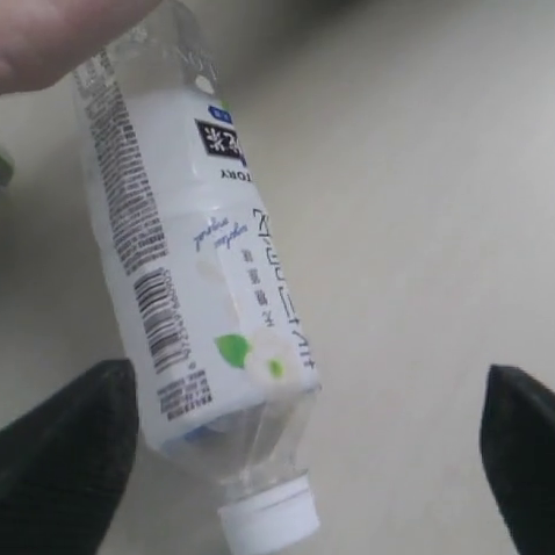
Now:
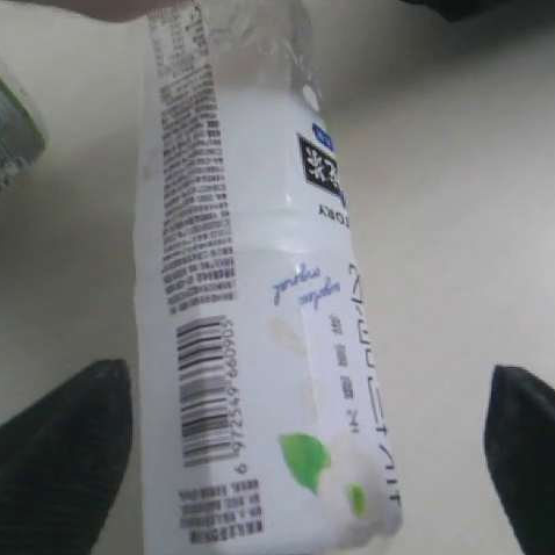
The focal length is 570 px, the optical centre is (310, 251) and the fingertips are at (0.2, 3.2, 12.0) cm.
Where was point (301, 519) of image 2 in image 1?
[236, 388]
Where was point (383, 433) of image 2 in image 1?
[296, 323]
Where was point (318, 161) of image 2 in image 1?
[217, 136]
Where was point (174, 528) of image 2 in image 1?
[158, 415]
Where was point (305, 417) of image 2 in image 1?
[231, 323]
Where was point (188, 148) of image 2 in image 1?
[114, 150]
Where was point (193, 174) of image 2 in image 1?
[121, 170]
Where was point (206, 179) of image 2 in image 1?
[131, 172]
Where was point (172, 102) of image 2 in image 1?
[96, 117]
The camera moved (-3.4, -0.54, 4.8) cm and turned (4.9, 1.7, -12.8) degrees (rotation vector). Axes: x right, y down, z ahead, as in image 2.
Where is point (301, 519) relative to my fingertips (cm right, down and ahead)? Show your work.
Match in image 1: (236, 388)
Lens distortion: small
With the camera's turn undone = (236, 388) rotated by (-4.9, -1.7, 12.8) degrees = (182, 419)
Disparity in x = 182 - 301 = -119 px
Pixels from centre = 182 - 310 = -128 px
Depth = (focal length · move right - pixels from centre · move ahead) / disparity = (570 · (-3.4) - (-128) · 4.8) / (-119) = (-1938 - (-614.4)) / (-119) = -1323.6 / (-119) = 11.1 cm
Right of the camera = (x - centre x) · depth / focal length = (301 - 310) · 11.1 / 570 = -0.2 cm
Down from the camera = (y - centre y) · depth / focal length = (519 - 251) · 11.1 / 570 = 5.2 cm
Offset = (right, down, depth) - fingertips = (-0.2, 5.2, 11.1) - (0.2, 3.2, 12.0) = (-0.4, 2.0, -0.9) cm
Between the fingers? maybe
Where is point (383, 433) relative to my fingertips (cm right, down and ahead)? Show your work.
Match in image 1: (296, 323)
Lens distortion: small
With the camera's turn undone = (296, 323) rotated by (-4.9, -1.7, 12.8) degrees = (258, 366)
Disparity in x = 258 - 383 = -125 px
Pixels from centre = 258 - 310 = -52 px
Depth = (focal length · move right - pixels from centre · move ahead) / disparity = (570 · (-3.4) - (-52) · 4.8) / (-125) = (-1938 - (-249.6)) / (-125) = -1688.4 / (-125) = 13.5 cm
Right of the camera = (x - centre x) · depth / focal length = (383 - 310) · 13.5 / 570 = 1.7 cm
Down from the camera = (y - centre y) · depth / focal length = (433 - 251) · 13.5 / 570 = 4.3 cm
Offset = (right, down, depth) - fingertips = (1.7, 4.3, 13.5) - (0.2, 3.2, 12.0) = (1.5, 1.1, 1.5) cm
Between the fingers? maybe
